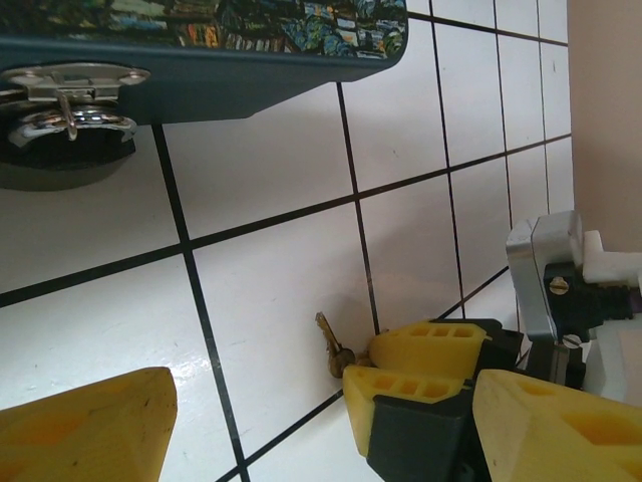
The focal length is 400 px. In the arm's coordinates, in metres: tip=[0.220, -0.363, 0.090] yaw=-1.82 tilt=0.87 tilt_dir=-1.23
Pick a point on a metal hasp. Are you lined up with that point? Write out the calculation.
Metal hasp: at (70, 75)
Going straight down, the gripper lands at: (176, 330)
Offset right in the image ~ -0.050 m
Offset up in the image ~ 0.063 m
Image right, in the arm's axes = (cos(yaw), sin(yaw)) = (cos(-1.82), sin(-1.82)) = (-0.247, -0.969)
Image up, in the arm's axes = (-sin(yaw), cos(yaw)) = (0.969, -0.247)
Move = offset right * image right + offset up * image up = -0.050 * (-0.247, -0.969) + 0.063 * (0.969, -0.247) = (0.073, 0.033) m
Goal = tip + move = (0.220, -0.363) + (0.073, 0.033) = (0.293, -0.330) m
Length of the move = sqrt(0.073**2 + 0.033**2) = 0.080 m
Lined up (within 0.02 m)? 0.080 >= 0.02, so no
